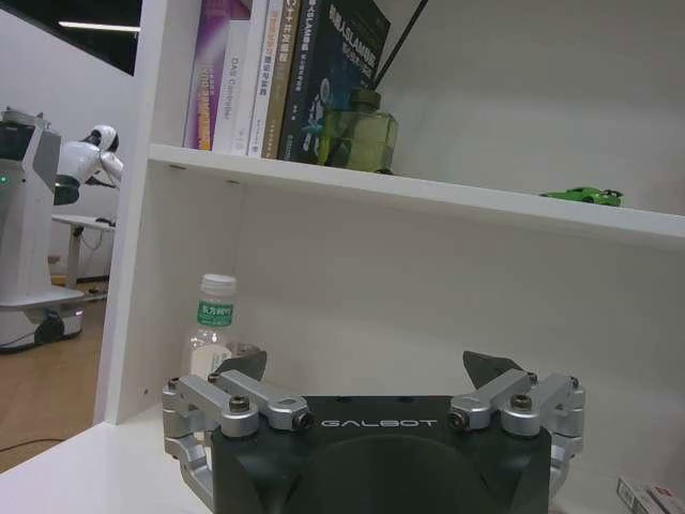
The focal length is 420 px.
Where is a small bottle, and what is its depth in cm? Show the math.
Location: (360, 136)
Opposite edges: (323, 124), (396, 135)
Span in pixels = √((396 - 323)² + (135 - 124)²) = 74 px
Real span ≈ 9.5 cm
Depth = focal length · real span / span in pixels = 420 · 9.5 / 74 = 53.9 cm
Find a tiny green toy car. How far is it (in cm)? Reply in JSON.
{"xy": [595, 195], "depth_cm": 41.2}
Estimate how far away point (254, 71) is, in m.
0.498
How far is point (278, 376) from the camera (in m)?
0.711
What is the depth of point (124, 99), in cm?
412.2
